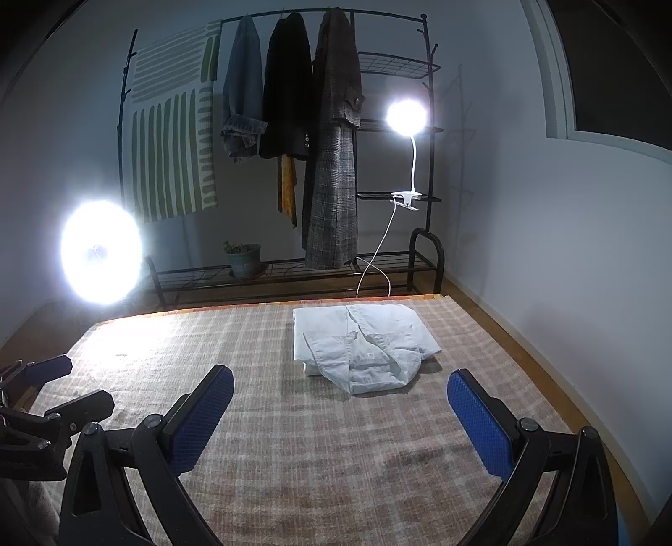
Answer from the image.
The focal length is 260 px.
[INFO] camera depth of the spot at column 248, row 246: 101.9 centimetres
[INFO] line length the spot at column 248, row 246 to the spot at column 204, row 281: 25.3 centimetres
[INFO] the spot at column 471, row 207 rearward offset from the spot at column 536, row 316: 31.8 centimetres
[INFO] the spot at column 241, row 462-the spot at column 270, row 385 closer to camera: the spot at column 241, row 462
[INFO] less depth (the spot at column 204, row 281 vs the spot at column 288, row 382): the spot at column 288, row 382
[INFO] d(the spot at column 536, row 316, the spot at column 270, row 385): 109.5 centimetres
